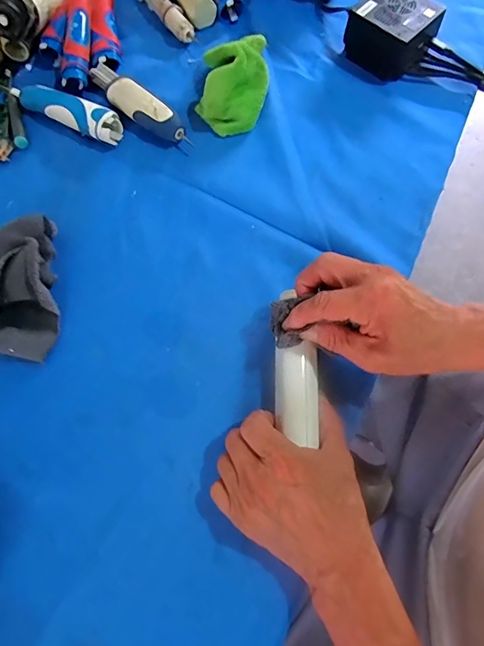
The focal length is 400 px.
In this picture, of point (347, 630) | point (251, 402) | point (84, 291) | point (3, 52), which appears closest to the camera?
point (347, 630)

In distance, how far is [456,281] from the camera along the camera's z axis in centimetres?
102.3

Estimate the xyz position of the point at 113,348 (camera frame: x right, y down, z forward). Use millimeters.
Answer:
(-116, 23, 365)

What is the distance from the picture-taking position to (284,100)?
446 mm

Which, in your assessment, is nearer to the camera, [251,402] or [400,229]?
[251,402]

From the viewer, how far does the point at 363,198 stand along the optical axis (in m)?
0.405

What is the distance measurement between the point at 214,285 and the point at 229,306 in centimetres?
2.6

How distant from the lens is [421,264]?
40.97 inches

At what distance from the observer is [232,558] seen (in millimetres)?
310

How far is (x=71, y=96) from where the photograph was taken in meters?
0.432

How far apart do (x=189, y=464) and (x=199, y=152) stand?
31.3 cm

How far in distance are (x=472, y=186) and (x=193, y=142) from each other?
96.9cm

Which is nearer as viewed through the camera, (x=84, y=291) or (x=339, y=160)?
(x=84, y=291)

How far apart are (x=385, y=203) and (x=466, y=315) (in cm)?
16.1

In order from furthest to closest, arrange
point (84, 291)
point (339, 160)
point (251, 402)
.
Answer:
point (339, 160), point (84, 291), point (251, 402)

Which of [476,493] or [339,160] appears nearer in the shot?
[476,493]

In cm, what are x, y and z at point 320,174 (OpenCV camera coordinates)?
(8.0, -15.2, 41.3)

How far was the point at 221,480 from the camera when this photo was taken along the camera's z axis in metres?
0.303

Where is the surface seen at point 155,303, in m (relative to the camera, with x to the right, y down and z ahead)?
(-0.081, -0.019, 0.377)

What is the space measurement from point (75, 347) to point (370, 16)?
0.445m

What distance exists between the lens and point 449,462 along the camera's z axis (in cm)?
42.5

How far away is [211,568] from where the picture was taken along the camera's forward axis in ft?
1.012

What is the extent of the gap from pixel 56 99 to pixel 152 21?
167mm
